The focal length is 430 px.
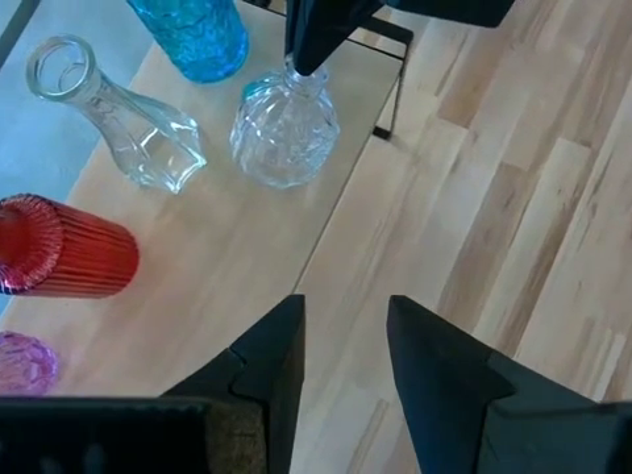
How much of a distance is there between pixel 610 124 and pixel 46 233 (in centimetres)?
52.2

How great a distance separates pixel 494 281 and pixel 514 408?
41.0 centimetres

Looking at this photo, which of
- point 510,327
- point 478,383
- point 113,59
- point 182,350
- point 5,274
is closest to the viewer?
point 478,383

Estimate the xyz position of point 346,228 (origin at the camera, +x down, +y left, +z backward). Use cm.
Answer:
(-0.9, -3.3, -46.0)

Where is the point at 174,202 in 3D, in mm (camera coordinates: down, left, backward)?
(-27, 109, -327)

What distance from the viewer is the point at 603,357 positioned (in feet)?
1.349

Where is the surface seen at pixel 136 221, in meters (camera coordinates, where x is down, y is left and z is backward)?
(-0.012, 0.139, -0.328)

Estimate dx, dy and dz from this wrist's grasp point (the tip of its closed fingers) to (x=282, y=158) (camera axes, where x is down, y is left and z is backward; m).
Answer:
(-0.069, 0.030, -0.158)

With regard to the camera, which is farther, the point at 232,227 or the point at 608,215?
the point at 608,215

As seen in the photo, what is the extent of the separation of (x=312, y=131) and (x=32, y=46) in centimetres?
174.4

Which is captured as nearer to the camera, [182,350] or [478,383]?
[478,383]

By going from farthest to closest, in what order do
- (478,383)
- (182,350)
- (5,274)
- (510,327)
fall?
1. (510,327)
2. (182,350)
3. (5,274)
4. (478,383)

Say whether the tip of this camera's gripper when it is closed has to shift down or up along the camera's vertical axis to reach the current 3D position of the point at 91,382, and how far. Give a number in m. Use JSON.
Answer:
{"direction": "down", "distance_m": 0.087}

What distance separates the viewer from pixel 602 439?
0.039 metres

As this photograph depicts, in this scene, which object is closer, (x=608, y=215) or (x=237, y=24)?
(x=237, y=24)

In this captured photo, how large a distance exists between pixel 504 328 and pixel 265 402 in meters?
0.422

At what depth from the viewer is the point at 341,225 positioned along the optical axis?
0.460 m

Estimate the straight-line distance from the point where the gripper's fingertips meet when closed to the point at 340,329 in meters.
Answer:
0.341

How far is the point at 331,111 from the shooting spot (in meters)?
0.263

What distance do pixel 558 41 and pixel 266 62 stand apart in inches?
13.55

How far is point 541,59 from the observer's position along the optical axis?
47.0 cm

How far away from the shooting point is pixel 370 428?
422mm

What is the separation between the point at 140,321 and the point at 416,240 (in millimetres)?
279

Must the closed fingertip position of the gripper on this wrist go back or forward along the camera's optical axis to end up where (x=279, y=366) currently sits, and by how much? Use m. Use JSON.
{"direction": "back", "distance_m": 0.042}

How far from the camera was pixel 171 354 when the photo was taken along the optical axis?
0.307m

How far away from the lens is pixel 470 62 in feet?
1.567

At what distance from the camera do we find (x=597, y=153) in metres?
0.446
